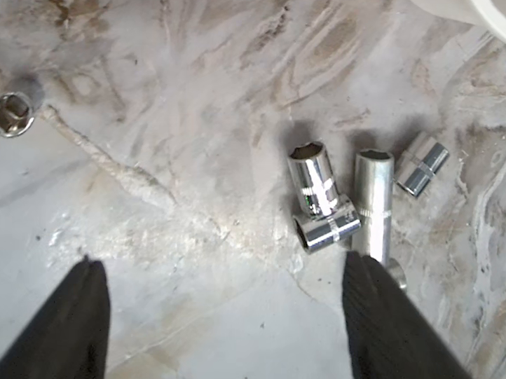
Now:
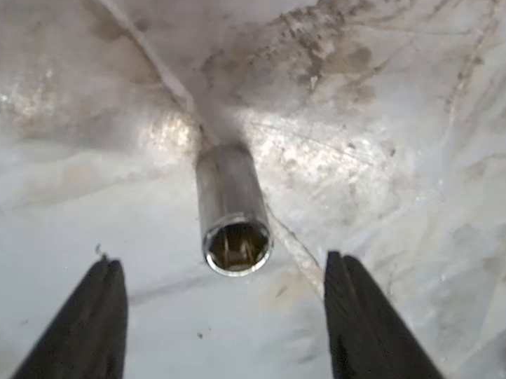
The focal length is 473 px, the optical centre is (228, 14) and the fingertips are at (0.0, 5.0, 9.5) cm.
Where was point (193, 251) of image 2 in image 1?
[13, 162]
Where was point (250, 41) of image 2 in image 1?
[16, 5]
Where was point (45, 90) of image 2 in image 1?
out of view
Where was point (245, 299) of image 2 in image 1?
[66, 198]
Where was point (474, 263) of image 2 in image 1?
[226, 135]
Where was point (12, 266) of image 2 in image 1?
out of view
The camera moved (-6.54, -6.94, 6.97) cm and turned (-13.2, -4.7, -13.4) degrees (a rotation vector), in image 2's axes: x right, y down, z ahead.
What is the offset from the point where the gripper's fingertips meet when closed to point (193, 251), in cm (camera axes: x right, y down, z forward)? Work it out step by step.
Match in image 1: (13, 162)
Lens distortion: small
Corrected for the turn = (13, 162) rotated by (13.2, 4.7, 13.4) degrees = (50, 1)
Parallax in y = 1 - 251 = -250 px
Pixels from centre = 1 - 14 = -13 px
Depth = (focal length × move down - pixels from centre × move ahead) / parallax = (473 × (-6.94) - (-13) × 6.97) / (-250) = (-3282.62 - (-90.61)) / (-250) = -3192.01 / (-250) = 12.8 cm
Right of the camera ≈ -1.0 cm
Down from the camera ≈ 6.0 cm
From the fingertips = (right, down, depth) - fingertips = (-1.0, 6.0, 12.8) - (0.0, 5.0, 9.5) = (-1.0, 1.0, 3.3) cm
Between the fingers? no
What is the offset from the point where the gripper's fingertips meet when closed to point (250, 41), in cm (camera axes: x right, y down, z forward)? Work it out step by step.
Match in image 1: (16, 5)
Lens distortion: small
Corrected for the turn = (16, 5) rotated by (13.2, 4.7, 13.4) degrees = (74, -149)
Parallax in y = -149 - 41 = -190 px
Pixels from centre = -149 - 14 = -163 px
Depth = (focal length × move down - pixels from centre × move ahead) / parallax = (473 × (-6.94) - (-163) × 6.97) / (-190) = (-3282.62 - (-1136.11)) / (-190) = -2146.51 / (-190) = 11.3 cm
Right of the camera = (x - centre x) × depth / focal length = (250 - 228) × 11.3 / 473 = 0.5 cm
Down from the camera = (y - centre y) × depth / focal length = (41 - 14) × 11.3 / 473 = 0.6 cm
From the fingertips = (right, down, depth) - fingertips = (0.5, 0.6, 11.3) - (0.0, 5.0, 9.5) = (0.5, -4.4, 1.8) cm
Between the fingers? no
